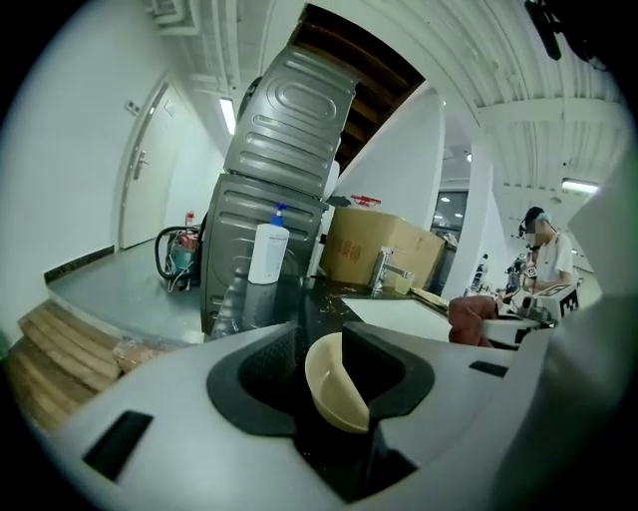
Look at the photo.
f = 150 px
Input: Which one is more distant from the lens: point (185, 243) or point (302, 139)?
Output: Given point (185, 243) and point (302, 139), the farther one from the lens is point (185, 243).
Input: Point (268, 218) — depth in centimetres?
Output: Point (268, 218) has a depth from the camera of 64.4 centimetres.
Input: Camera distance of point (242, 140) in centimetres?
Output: Looking through the camera, point (242, 140) is about 51.2 centimetres away.
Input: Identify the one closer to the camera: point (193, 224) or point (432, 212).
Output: From the camera's viewpoint, the closer of point (193, 224) and point (432, 212) is point (432, 212).
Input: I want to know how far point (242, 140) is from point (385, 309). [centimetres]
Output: The estimated distance from point (385, 309) to point (242, 140) is 85.0 centimetres.
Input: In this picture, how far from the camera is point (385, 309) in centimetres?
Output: The estimated depth of point (385, 309) from the camera is 43.6 centimetres.
